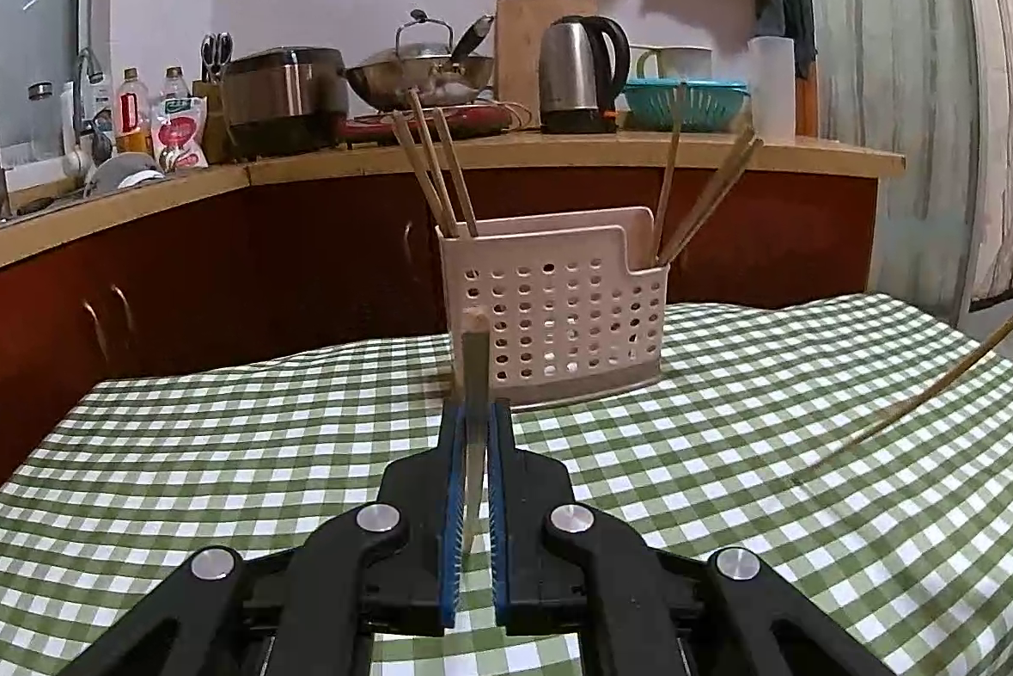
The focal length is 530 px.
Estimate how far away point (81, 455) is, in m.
0.35
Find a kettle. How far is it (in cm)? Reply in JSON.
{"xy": [584, 76], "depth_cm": 91.1}
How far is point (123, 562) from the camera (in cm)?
24.6
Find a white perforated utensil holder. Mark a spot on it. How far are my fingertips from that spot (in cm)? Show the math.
Where the fingertips would meet: at (477, 423), depth ≈ 13.1 cm
White perforated utensil holder: at (570, 298), depth ≈ 40.0 cm
Forward = object depth - fingertip depth = 40.0 - 13.1 = 26.9 cm
Right of the fingertips ≈ 7.0 cm
Down from the fingertips ≈ -2.5 cm
Straight-line distance = sqrt(forward^2 + right^2 + down^2) = sqrt(26.9^2 + 7.0^2 + (-2.5)^2) = 27.9 cm
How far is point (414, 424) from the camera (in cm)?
41.2
